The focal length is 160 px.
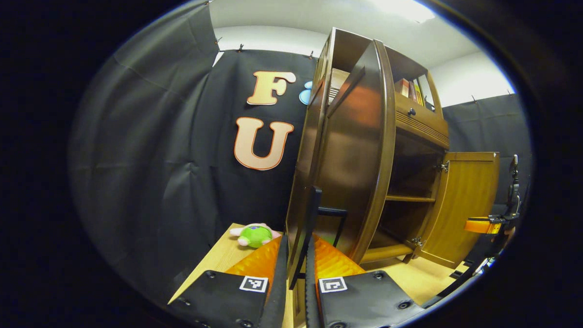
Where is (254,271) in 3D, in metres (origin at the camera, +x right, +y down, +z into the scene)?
(-0.024, 0.076, 0.073)

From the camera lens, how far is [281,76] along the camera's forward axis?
0.884 m

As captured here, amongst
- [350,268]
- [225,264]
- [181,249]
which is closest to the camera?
[350,268]

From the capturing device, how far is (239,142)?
87.4 cm

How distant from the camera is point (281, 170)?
2.966 ft

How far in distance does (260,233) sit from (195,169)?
527 mm

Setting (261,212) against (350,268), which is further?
(261,212)

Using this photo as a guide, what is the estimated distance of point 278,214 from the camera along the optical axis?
0.943 meters

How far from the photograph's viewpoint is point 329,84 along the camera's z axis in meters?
0.362

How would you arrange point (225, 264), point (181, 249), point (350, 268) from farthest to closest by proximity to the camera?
point (181, 249) → point (225, 264) → point (350, 268)

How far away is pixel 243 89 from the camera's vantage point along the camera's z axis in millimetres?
867

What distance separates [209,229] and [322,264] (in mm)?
985

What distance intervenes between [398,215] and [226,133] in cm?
112.6

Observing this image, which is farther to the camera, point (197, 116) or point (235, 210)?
point (235, 210)

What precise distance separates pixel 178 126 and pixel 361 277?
890 millimetres

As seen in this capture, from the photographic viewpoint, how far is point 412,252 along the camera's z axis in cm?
42.2

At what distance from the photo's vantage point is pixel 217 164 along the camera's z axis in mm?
868

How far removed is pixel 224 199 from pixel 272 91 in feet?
2.751

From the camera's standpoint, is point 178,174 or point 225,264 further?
point 178,174

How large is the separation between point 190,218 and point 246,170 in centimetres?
47.2

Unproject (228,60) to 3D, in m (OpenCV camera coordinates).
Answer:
(-0.478, -0.872, 0.848)

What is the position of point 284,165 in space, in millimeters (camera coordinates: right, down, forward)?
(-41, 10, 902)

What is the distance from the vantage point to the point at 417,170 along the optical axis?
57.5cm
